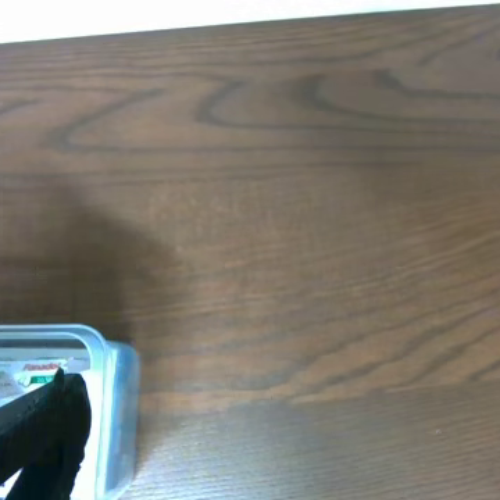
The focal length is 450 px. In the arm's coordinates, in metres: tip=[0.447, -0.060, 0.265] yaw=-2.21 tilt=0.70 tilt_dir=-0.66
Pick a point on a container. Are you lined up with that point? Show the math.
Container: at (111, 375)
Where the gripper would land if lowered straight down: (305, 383)
Gap right in the image ~ -0.136 m
Gap up in the image ~ 0.005 m
Image right, in the arm's axes = (cos(yaw), sin(yaw)) = (cos(-2.21), sin(-2.21)) = (-0.597, -0.803)
Image up, in the arm's axes = (-sin(yaw), cos(yaw)) = (0.803, -0.597)
Move = gap right * image right + gap up * image up = -0.136 * (-0.597, -0.803) + 0.005 * (0.803, -0.597) = (0.085, 0.106) m
Goal = tip + move = (0.447, -0.060) + (0.085, 0.106) = (0.532, 0.046) m
Length of the move = sqrt(0.085**2 + 0.106**2) = 0.136 m
Lined up (within 0.02 m)? 0.136 >= 0.02, so no
